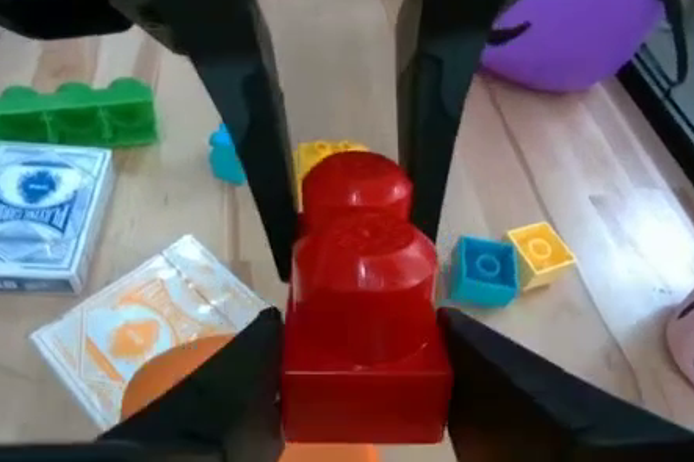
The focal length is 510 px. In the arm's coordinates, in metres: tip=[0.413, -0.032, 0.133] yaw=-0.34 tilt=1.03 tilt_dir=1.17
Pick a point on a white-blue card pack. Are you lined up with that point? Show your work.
White-blue card pack: pixel (25, 231)
Spot straight below the gripper: (369, 337)
Gap right in the image: about -0.151 m
Gap up in the image: about 0.116 m
Image right, in the arm's axes = (cos(yaw), sin(yaw)) = (cos(-0.34), sin(-0.34)) = (0.943, -0.333)
Image up, in the arm's axes = (-sin(yaw), cos(yaw)) = (0.333, 0.943)
Move = gap right * image right + gap up * image up = -0.151 * (0.943, -0.333) + 0.116 * (0.333, 0.943) = (-0.104, 0.160) m
New position = tip + move = (0.413, -0.032) + (-0.104, 0.160) = (0.309, 0.128) m
Length of the move = sqrt((-0.104)^2 + 0.160^2) = 0.191 m
Lined up (within 0.02 m)? 0.191 >= 0.02, so no
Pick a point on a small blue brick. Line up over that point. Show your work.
Small blue brick: pixel (484, 257)
Spot straight below the gripper: (369, 337)
Gap right in the image: about 0.094 m
Gap up in the image: about 0.122 m
Image right, in the arm's axes = (cos(yaw), sin(yaw)) = (cos(-0.34), sin(-0.34)) = (0.943, -0.333)
Image up, in the arm's axes = (-sin(yaw), cos(yaw)) = (0.333, 0.943)
Move = gap right * image right + gap up * image up = 0.094 * (0.943, -0.333) + 0.122 * (0.333, 0.943) = (0.129, 0.084) m
New position = tip + move = (0.413, -0.032) + (0.129, 0.084) = (0.542, 0.052) m
Length of the move = sqrt(0.129^2 + 0.084^2) = 0.154 m
Lined up already (within 0.02 m)? 0.154 >= 0.02, so no
